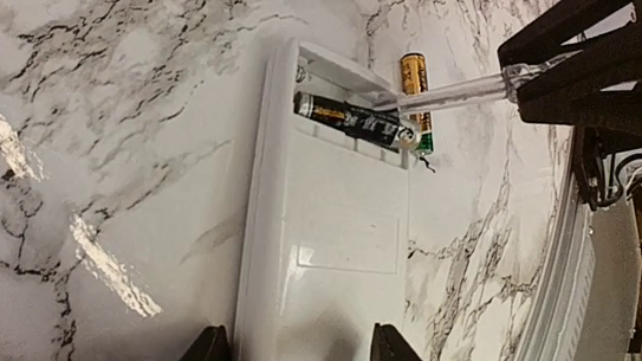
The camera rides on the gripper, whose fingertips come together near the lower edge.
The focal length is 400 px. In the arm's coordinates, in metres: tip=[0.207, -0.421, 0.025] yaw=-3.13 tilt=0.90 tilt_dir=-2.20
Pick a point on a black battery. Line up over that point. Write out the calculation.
Black battery: pixel (389, 131)
Spot straight below the gripper: (299, 344)
Gap right in the picture ≈ 0.032 m
Gap up in the picture ≈ 0.060 m
Picture right, in the arm's axes = (cos(yaw), sin(yaw)) = (cos(-3.13), sin(-3.13)) = (-1.000, -0.012)
Picture up, in the arm's axes = (-sin(yaw), cos(yaw)) = (0.012, -1.000)
Move = gap right × picture right + gap up × picture up = 0.032 × (-1.000, -0.012) + 0.060 × (0.012, -1.000) = (-0.031, -0.060) m
Goal = tip + move = (0.207, -0.421) + (-0.031, -0.060) = (0.176, -0.481) m
Distance to move = √((-0.031)² + (-0.060)²) = 0.068 m
Lined up before the move (within 0.02 m)? 0.068 ≥ 0.02, so no
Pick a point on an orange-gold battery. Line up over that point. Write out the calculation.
Orange-gold battery: pixel (413, 63)
Spot straight below the gripper: (299, 344)
Gap right in the picture ≈ 0.065 m
Gap up in the picture ≈ 0.097 m
Picture right, in the arm's axes = (cos(yaw), sin(yaw)) = (cos(-3.13), sin(-3.13)) = (-1.000, -0.012)
Picture up, in the arm's axes = (-sin(yaw), cos(yaw)) = (0.012, -1.000)
Move = gap right × picture right + gap up × picture up = 0.065 × (-1.000, -0.012) + 0.097 × (0.012, -1.000) = (-0.064, -0.098) m
Goal = tip + move = (0.207, -0.421) + (-0.064, -0.098) = (0.143, -0.519) m
Distance to move = √((-0.064)² + (-0.098)²) = 0.117 m
Lined up before the move (within 0.02 m)? 0.117 ≥ 0.02, so no
